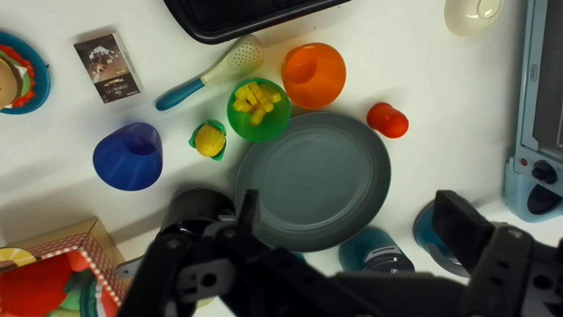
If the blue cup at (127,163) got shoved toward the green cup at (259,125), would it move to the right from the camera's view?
yes
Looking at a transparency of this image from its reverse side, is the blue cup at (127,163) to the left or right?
right
